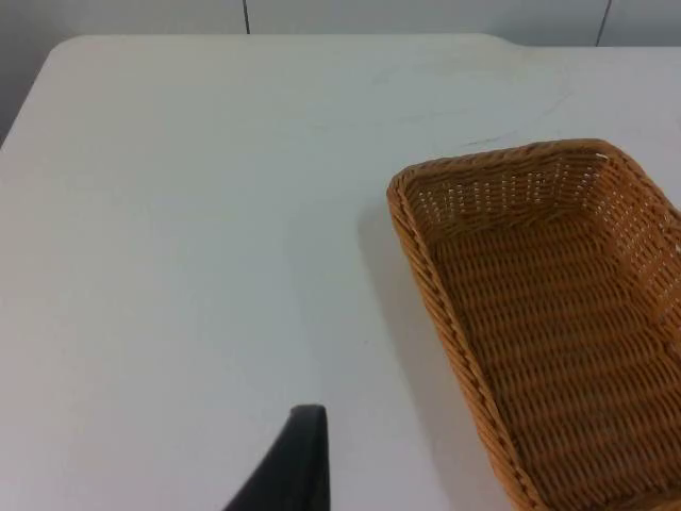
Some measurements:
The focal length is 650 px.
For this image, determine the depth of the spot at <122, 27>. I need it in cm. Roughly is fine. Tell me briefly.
Relative to the camera, the spot at <122, 27> sits at a depth of 79 cm.
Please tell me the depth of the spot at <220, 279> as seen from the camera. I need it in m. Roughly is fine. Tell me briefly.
From where the picture was taken, the spot at <220, 279> is about 0.53 m away.
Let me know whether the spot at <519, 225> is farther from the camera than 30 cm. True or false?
True
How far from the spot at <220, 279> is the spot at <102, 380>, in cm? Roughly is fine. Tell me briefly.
A string stretched from the spot at <102, 380> to the spot at <220, 279> would measure 12 cm.
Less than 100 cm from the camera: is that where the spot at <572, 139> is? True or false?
True
